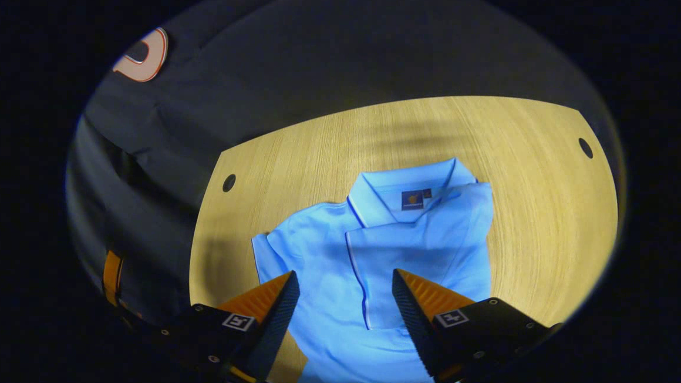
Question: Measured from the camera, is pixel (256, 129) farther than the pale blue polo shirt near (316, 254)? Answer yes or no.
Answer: yes

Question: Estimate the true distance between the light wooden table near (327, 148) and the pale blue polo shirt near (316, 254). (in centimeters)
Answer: Straight line: 21.3 centimeters.

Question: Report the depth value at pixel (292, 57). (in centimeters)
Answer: The camera is 23.3 centimeters from pixel (292, 57).

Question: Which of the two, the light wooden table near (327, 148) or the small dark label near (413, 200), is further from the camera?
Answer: The light wooden table is the farther one.

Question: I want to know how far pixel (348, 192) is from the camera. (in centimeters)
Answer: I'd estimate 28.6 centimeters.

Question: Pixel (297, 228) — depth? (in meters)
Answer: About 0.279 meters from the camera.

